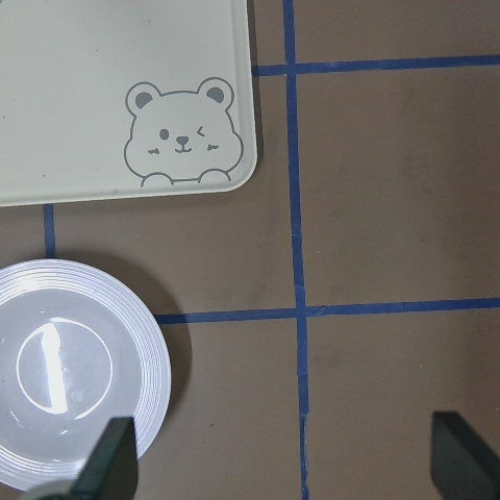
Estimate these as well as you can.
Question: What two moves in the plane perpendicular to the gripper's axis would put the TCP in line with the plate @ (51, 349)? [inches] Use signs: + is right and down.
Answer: [-8.0, 2.7]

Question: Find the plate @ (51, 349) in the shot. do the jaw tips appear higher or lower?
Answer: lower

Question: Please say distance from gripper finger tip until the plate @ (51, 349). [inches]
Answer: 14.9

